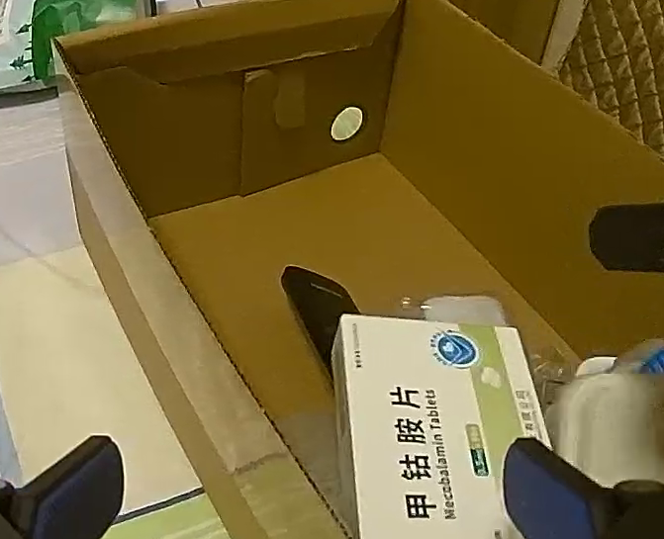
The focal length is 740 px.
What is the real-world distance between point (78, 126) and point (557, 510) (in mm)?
261

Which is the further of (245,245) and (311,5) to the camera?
(245,245)

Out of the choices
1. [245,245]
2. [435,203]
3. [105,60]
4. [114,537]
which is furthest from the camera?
[435,203]

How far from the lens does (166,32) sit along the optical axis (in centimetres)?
34.6

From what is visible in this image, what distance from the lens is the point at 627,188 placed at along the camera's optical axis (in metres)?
0.32

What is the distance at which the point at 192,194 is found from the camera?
42.7 centimetres

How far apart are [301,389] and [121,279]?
0.10 m

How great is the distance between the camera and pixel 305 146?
1.480 ft

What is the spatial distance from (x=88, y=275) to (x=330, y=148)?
17.2cm

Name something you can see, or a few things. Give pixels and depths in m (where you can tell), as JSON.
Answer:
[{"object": "white tablet carton", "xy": [432, 460], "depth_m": 0.227}, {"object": "white pouch", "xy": [640, 430], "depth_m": 0.220}, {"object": "green-and-white packet", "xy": [7, 44], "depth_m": 0.476}, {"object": "open cardboard box", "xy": [175, 272]}, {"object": "black phone", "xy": [319, 312]}]

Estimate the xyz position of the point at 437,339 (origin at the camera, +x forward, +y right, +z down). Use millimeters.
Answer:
(270, 39, 26)

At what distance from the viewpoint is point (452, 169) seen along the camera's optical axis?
432 millimetres

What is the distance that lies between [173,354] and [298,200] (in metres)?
0.21

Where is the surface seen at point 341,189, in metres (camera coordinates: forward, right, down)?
(0.463, 0.006, -0.050)

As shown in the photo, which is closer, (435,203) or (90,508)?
(90,508)

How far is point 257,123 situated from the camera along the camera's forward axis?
41.6 centimetres

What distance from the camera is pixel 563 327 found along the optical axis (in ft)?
1.28

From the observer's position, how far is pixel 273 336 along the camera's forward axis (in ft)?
1.23
